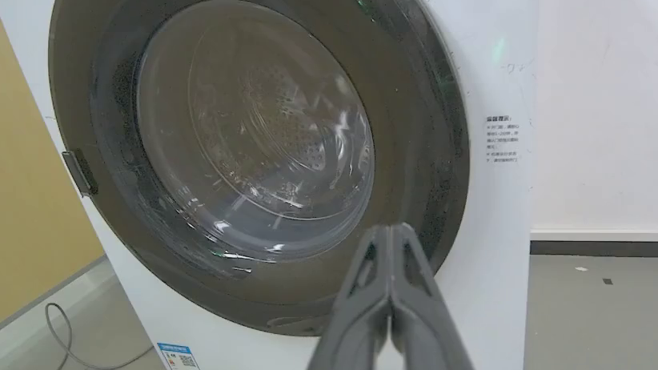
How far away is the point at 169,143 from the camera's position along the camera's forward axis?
1.827 feet

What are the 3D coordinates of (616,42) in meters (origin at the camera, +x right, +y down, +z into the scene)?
(0.565, -0.285, 0.711)

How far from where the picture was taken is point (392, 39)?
0.33 metres

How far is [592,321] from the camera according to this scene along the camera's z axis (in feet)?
2.31

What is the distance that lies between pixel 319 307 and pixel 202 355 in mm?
309

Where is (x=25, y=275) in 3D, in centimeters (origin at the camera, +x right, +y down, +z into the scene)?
(-77.6, 23.3, 107.8)

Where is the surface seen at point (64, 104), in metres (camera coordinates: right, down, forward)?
(-0.309, -0.094, 0.507)

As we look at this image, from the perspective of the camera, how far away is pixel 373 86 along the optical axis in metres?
0.36

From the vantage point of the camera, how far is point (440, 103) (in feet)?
1.09

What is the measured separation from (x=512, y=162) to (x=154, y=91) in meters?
0.43

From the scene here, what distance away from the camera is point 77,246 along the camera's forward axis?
1.20 meters

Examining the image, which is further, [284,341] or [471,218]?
[284,341]

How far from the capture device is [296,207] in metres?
0.55

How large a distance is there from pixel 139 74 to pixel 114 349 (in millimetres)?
754

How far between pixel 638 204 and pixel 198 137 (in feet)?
3.01

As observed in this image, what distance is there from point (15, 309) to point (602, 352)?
1359 millimetres

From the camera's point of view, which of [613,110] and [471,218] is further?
[613,110]

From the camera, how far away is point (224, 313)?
0.56m

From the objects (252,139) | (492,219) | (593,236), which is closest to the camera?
(492,219)

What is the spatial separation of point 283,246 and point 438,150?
28.2 cm

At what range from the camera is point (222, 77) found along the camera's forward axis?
19.65 inches

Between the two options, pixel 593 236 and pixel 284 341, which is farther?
pixel 593 236

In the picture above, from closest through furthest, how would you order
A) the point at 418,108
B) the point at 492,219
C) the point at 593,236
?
the point at 418,108, the point at 492,219, the point at 593,236
